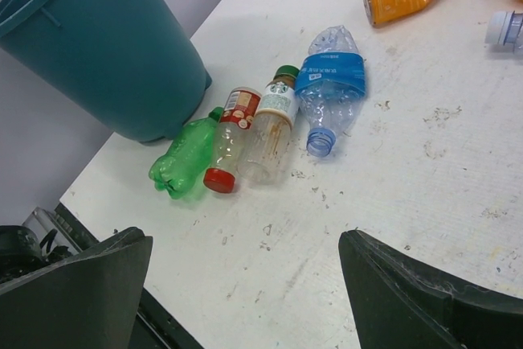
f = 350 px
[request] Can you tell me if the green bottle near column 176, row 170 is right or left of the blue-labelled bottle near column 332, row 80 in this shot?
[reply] left
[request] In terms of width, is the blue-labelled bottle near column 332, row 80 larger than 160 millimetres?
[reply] no
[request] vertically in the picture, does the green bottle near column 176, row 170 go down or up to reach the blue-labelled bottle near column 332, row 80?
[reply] up
